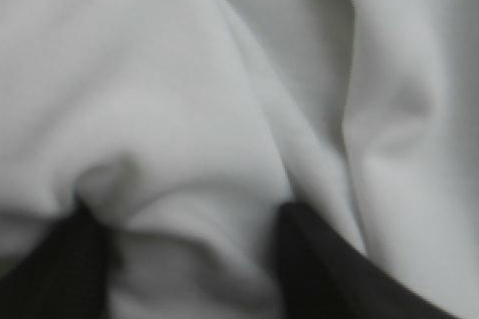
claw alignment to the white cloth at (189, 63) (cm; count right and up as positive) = [-0.1, 4.3]
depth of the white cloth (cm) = 11.1
